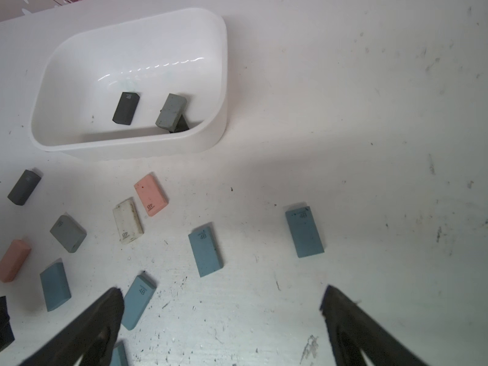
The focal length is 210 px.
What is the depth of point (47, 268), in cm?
25.3
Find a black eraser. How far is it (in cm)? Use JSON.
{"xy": [26, 184], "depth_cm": 29.7}
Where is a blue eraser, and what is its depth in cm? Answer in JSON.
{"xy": [300, 219], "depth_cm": 21.1}
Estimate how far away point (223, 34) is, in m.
0.226
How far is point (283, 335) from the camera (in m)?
0.195
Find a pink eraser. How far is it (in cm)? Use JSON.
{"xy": [17, 252], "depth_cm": 26.9}
